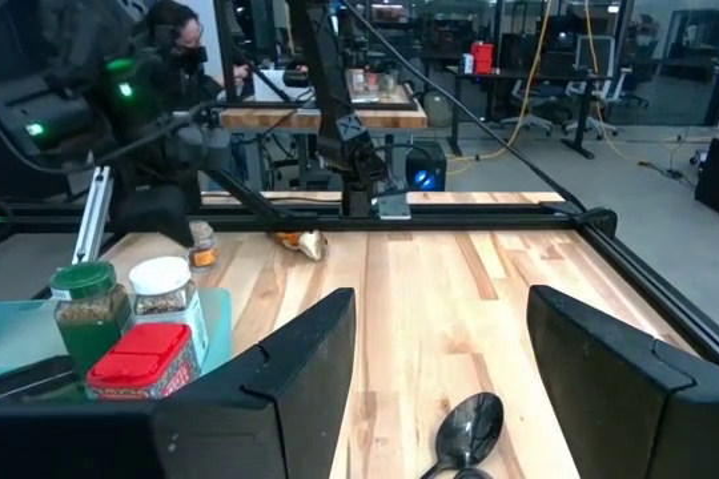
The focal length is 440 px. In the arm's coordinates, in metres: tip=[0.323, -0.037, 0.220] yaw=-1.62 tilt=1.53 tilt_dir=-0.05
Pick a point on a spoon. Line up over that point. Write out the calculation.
Spoon: at (468, 429)
Going straight down, the gripper lands: below the image
Error right in the image ≈ 0.034 m
Error up in the image ≈ 0.166 m
Image right, in the arm's axes = (cos(yaw), sin(yaw)) = (cos(-1.62), sin(-1.62)) = (-0.049, -0.999)
Image up, in the arm's axes = (-sin(yaw), cos(yaw)) = (0.999, -0.049)
Move = error right × image right + error up × image up = 0.034 × (-0.049, -0.999) + 0.166 × (0.999, -0.049) = (0.164, -0.042) m
Target = tip + move = (0.323, -0.037) + (0.164, -0.042) = (0.487, -0.079) m
Length of the move = √(0.164² + (-0.042)²) = 0.169 m
Lined up before the move (within 0.02 m)? 0.169 ≥ 0.02, so no
